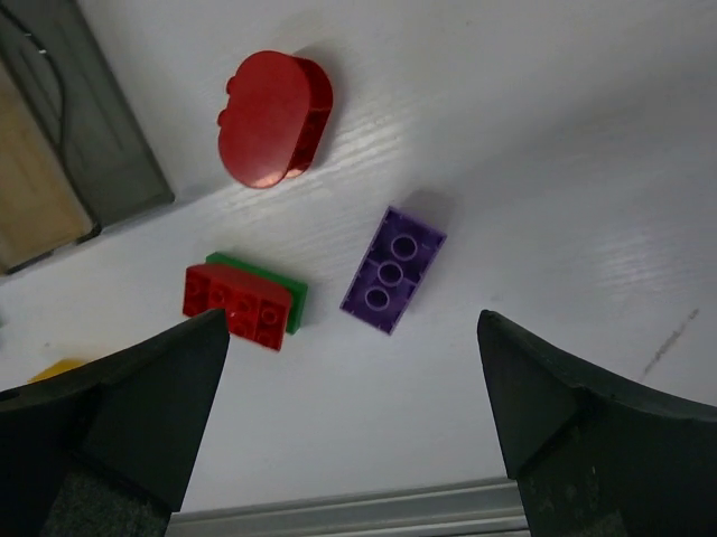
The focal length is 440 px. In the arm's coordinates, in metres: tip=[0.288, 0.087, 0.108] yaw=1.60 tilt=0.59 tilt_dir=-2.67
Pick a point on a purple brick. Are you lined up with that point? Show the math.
Purple brick: at (404, 246)
Going straight down, the gripper lands at: (399, 255)
Error right in the picture: about 0.002 m
Error up in the picture: about 0.004 m
Picture right, in the arm's axes = (cos(yaw), sin(yaw)) = (cos(1.60), sin(1.60)) = (-0.029, 1.000)
Picture up, in the arm's axes = (-sin(yaw), cos(yaw)) = (-1.000, -0.029)
Move = error right * picture right + error up * picture up = 0.002 * (-0.029, 1.000) + 0.004 * (-1.000, -0.029) = (-0.004, 0.002) m
Goal = tip + move = (0.288, 0.087) + (-0.004, 0.002) = (0.284, 0.089) m
Distance to move = sqrt((-0.004)^2 + 0.002^2) = 0.004 m
Lined up (within 0.02 m)? 0.004 < 0.02, so yes
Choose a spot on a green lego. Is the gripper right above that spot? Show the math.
Green lego: at (297, 288)
Going straight down, the gripper lands at: (399, 255)
Error right in the picture: about -0.063 m
Error up in the picture: about -0.031 m
Picture right, in the arm's axes = (cos(yaw), sin(yaw)) = (cos(1.60), sin(1.60)) = (-0.029, 1.000)
Picture up, in the arm's axes = (-sin(yaw), cos(yaw)) = (-1.000, -0.029)
Move = error right * picture right + error up * picture up = -0.063 * (-0.029, 1.000) + (-0.031) * (-1.000, -0.029) = (0.033, -0.062) m
Goal = tip + move = (0.288, 0.087) + (0.033, -0.062) = (0.321, 0.025) m
Distance to move = sqrt(0.033^2 + (-0.062)^2) = 0.070 m
Lined up (within 0.02 m)? 0.070 >= 0.02, so no
